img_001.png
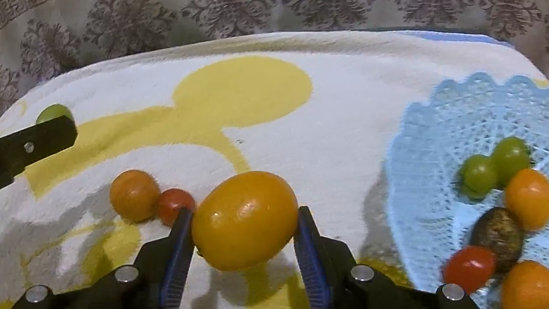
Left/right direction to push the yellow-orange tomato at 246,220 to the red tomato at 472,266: right.
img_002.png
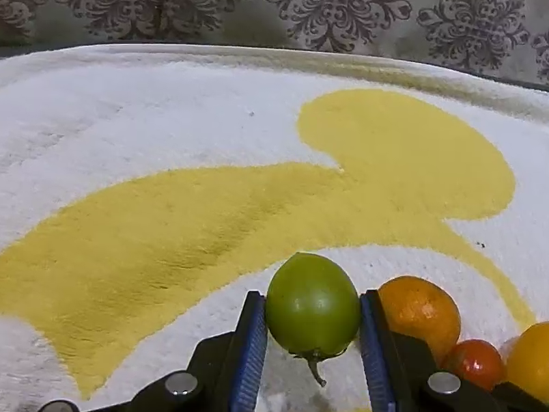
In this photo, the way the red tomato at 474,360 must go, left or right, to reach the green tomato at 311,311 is left.
